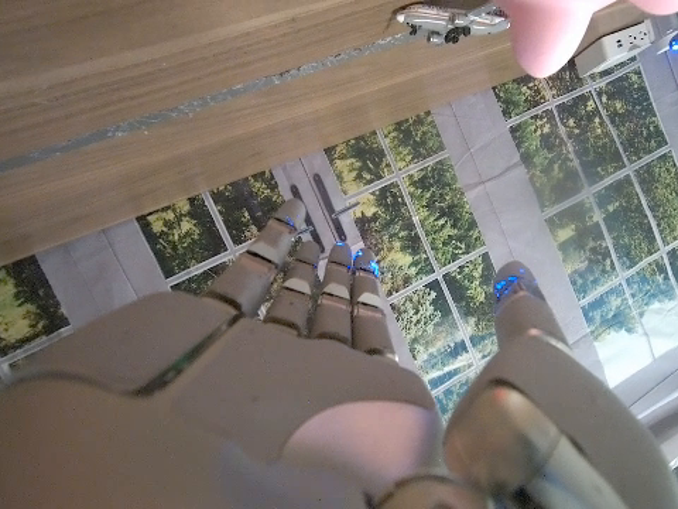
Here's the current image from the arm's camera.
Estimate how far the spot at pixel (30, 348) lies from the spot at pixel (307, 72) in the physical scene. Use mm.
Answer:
598 millimetres
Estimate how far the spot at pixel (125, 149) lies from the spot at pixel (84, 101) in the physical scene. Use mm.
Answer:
88 millimetres
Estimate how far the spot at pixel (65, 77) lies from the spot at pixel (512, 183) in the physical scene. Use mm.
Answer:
664 millimetres
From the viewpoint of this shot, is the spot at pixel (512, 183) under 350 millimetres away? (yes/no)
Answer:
no
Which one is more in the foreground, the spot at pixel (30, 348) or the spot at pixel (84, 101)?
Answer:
the spot at pixel (84, 101)
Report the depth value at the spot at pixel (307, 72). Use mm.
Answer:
342 millimetres
